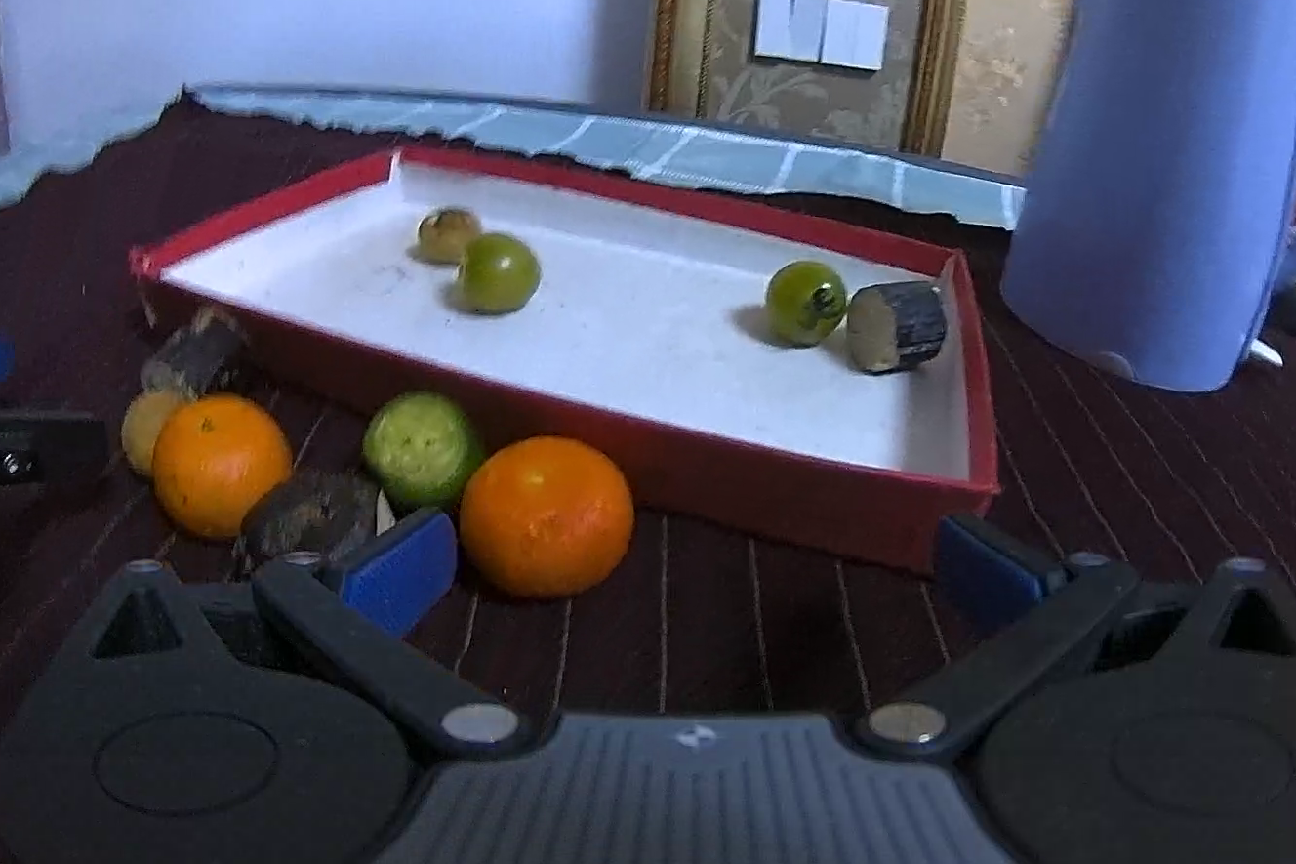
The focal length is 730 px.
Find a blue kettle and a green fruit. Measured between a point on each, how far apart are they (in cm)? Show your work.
Blue kettle: pixel (1154, 244), depth ~ 28.7 cm
Green fruit: pixel (806, 297), depth ~ 28.2 cm
Difference in the image plane ~ 17.1 cm
Depth difference = 28.7 - 28.2 = 0.5 cm
Distance = sqrt(difference in the image plane**2 + depth difference**2) = sqrt(17.1**2 + 0.5**2) = 17.1 cm
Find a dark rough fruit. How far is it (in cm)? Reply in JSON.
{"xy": [324, 513], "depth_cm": 15.9}
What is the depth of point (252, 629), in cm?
7.4
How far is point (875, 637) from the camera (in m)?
0.169
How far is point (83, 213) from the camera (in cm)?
36.6
